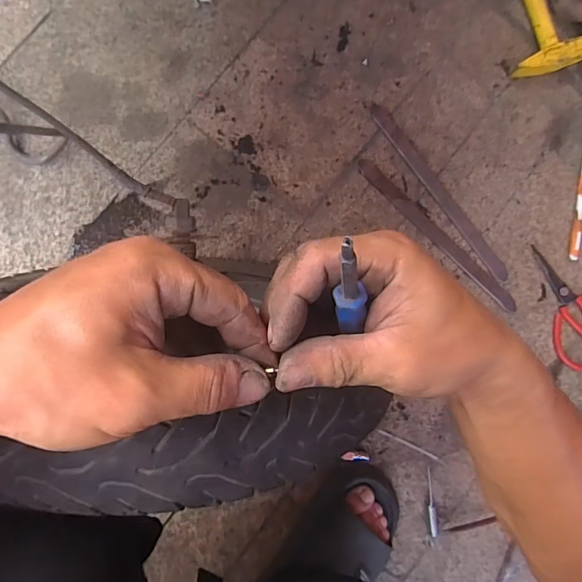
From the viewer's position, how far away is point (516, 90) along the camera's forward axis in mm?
584

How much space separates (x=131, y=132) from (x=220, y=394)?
1.566 ft

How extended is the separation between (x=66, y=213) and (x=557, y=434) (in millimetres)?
550

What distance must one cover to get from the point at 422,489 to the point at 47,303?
1.867 ft

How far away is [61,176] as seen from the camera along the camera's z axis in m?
0.546

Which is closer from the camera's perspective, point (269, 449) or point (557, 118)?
point (269, 449)

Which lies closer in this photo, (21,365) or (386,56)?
(21,365)

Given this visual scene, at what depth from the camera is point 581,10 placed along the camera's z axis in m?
0.541

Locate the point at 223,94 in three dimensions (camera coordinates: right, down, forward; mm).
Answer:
(-85, -250, 561)

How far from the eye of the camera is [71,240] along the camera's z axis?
0.546 meters

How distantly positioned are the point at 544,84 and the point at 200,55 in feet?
1.507

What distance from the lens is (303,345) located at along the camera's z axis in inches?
7.50

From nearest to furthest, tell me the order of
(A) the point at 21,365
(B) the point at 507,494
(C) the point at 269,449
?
(A) the point at 21,365 < (C) the point at 269,449 < (B) the point at 507,494

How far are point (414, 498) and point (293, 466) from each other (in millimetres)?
428

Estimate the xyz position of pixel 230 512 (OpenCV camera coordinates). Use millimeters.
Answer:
(-76, 279, 567)

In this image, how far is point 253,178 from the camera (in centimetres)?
56.6

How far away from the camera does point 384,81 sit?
575 mm

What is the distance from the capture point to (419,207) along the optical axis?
1.910ft

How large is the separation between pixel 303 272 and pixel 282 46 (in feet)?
1.615

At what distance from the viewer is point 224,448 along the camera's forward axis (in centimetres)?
21.7

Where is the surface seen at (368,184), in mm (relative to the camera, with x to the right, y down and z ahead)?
(102, -139, 575)

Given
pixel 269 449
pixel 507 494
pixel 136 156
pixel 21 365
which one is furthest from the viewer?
pixel 136 156

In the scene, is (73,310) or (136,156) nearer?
(73,310)
